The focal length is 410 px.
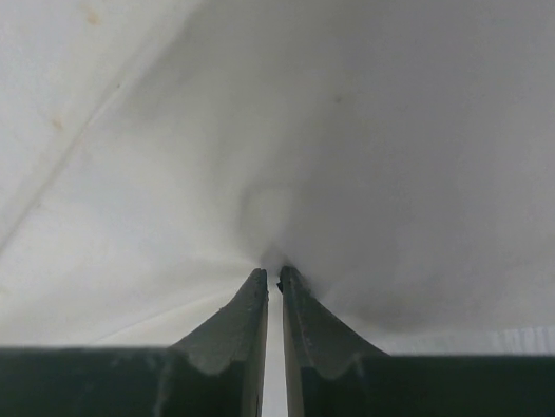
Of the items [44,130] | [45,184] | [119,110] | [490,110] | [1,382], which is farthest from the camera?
[45,184]

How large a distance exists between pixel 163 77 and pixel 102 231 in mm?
87

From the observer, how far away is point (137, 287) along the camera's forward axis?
0.622 ft

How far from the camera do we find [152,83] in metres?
0.13

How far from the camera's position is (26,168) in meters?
0.18

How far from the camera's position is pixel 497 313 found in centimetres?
12.0

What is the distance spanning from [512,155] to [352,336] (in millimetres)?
57

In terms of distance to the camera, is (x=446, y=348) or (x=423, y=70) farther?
(x=446, y=348)

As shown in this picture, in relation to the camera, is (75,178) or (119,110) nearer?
(119,110)

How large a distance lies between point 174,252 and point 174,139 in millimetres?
50

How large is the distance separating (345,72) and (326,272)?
67 millimetres

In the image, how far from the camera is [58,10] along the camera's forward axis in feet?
0.41

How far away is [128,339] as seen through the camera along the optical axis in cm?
21.8

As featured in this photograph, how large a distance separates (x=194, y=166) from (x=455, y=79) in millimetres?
85

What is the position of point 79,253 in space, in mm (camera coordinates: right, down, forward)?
(-96, 22, 199)

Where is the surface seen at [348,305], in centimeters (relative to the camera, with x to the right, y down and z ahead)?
(2.5, 3.5, 14.5)

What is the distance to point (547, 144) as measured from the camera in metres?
0.09

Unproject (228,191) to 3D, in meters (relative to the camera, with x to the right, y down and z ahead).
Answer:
(-0.017, -0.006, 0.142)

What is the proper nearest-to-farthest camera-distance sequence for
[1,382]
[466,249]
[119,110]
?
[1,382] < [466,249] < [119,110]

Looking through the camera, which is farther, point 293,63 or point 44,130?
point 44,130

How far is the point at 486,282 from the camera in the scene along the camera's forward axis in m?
0.12

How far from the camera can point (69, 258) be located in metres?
0.21

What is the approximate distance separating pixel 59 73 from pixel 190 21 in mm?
58
